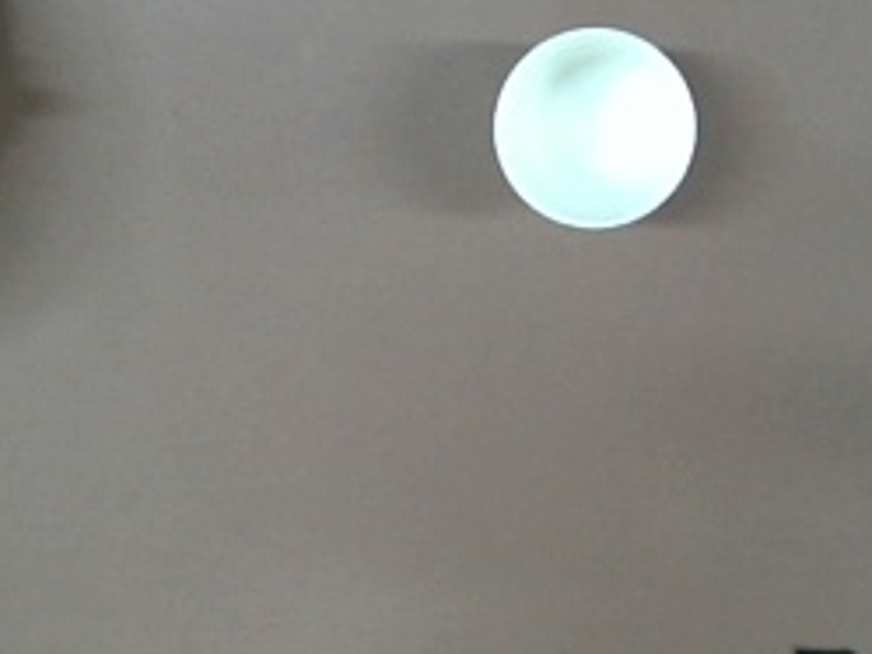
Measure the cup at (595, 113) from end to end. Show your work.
Physical size ≈ 7.7 cm
Opposite edges: (595, 29), (595, 229)
Size in the image = 229 - 29 = 200 px
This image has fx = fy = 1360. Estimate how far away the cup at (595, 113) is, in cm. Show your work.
Depth = focal length · physical size / size in the image = 1360 · 7.7 / 200 = 52.4 cm
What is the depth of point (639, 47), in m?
0.516
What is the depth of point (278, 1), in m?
0.606
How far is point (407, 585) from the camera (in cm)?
64.3
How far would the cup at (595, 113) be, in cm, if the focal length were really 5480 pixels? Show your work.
Depth = focal length · physical size / size in the image = 5480 · 7.7 / 200 = 211.0 cm
